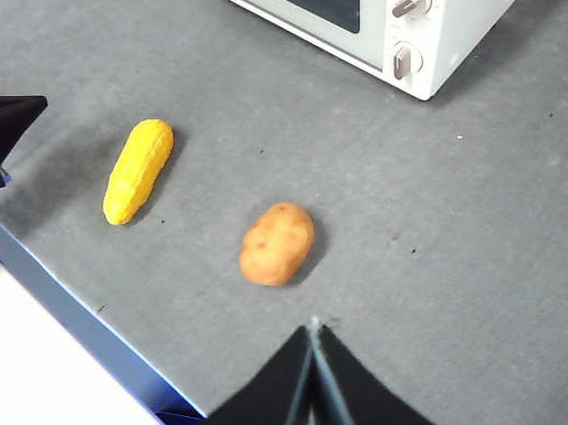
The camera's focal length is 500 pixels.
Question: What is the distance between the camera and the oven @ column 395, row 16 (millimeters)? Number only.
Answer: 473

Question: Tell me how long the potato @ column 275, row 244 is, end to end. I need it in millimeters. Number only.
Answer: 88

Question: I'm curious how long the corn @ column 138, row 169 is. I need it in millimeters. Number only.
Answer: 130

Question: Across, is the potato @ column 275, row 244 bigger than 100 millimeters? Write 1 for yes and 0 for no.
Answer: 0

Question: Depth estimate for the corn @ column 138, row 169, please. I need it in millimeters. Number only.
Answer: 537

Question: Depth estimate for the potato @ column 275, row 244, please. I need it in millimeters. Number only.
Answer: 470

